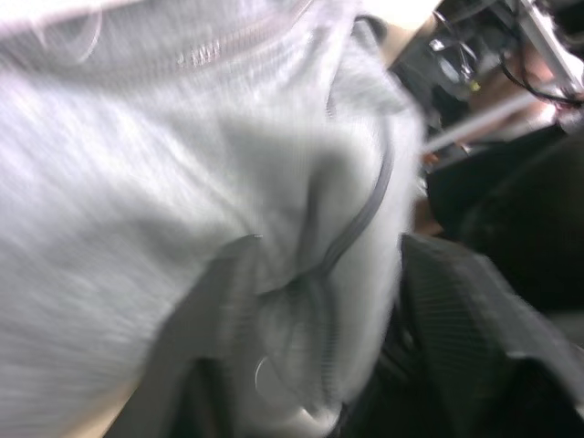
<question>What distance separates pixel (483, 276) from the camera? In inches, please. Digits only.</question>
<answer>2.9</answer>
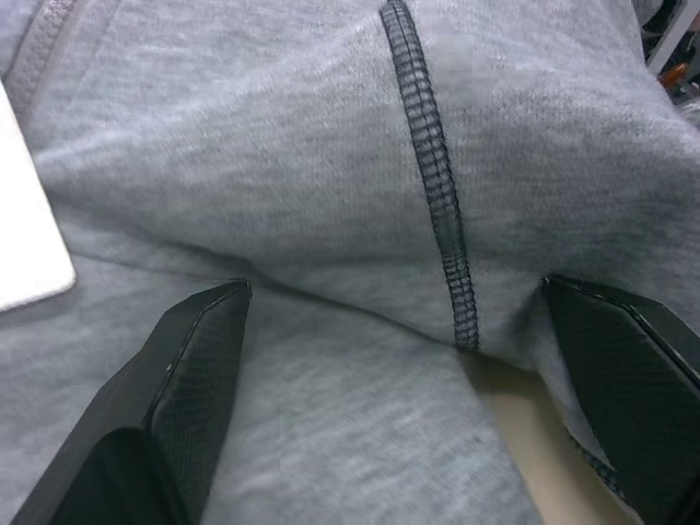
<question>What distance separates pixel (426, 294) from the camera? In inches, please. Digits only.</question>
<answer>3.7</answer>
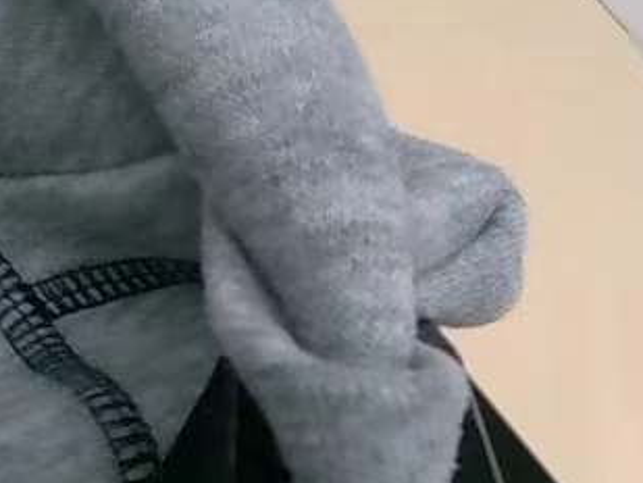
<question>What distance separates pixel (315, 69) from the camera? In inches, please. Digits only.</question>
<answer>2.9</answer>
